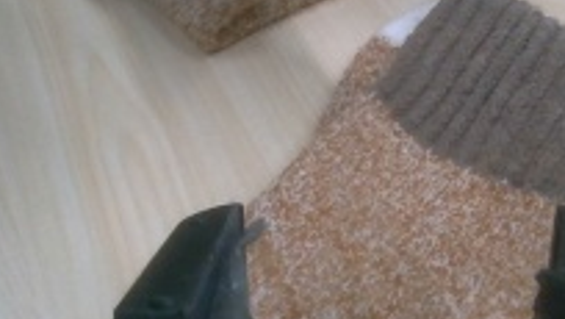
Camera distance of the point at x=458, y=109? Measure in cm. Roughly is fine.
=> Approximately 20 cm.
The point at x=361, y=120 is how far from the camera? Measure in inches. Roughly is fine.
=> Estimated at 8 in.
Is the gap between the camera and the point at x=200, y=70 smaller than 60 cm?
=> Yes.
